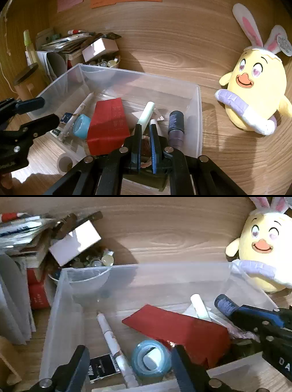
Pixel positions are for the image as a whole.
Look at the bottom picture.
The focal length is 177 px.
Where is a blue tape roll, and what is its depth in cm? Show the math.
Pixel: (151, 357)
Opposite edges: (151, 339), (151, 377)
Apparent size = 377 - 339 = 38 px
Physical size ≈ 3.8 cm
Depth = focal length * physical size / apparent size = 177 * 3.8 / 38 = 17.7 cm
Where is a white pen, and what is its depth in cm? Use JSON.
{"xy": [114, 345], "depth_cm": 19.1}
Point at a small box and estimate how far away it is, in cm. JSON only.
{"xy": [76, 242], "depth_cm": 23.0}
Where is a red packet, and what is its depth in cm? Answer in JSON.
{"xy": [183, 331], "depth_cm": 18.9}
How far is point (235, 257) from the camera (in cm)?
37.0
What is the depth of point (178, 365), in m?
0.100
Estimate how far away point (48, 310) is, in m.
0.261
